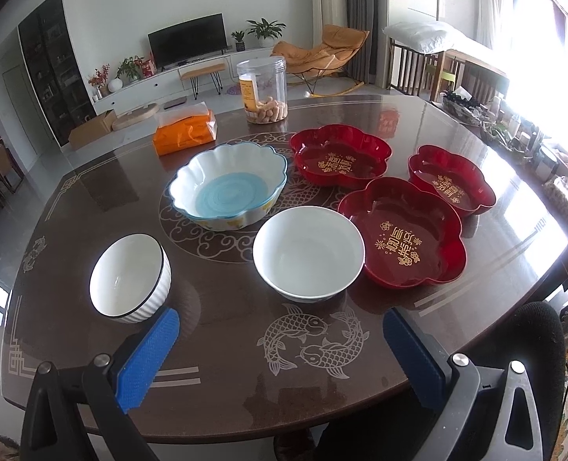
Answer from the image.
The range from the camera to the surface at 300,146 is 42.3 centimeters.
The range from the camera to the surface at 120,99 is 204.3 centimeters.
The range from the camera to the surface at 376,358 is 21.2 centimeters.
The range from the camera to the surface at 372,339 is 22.6 centimeters.
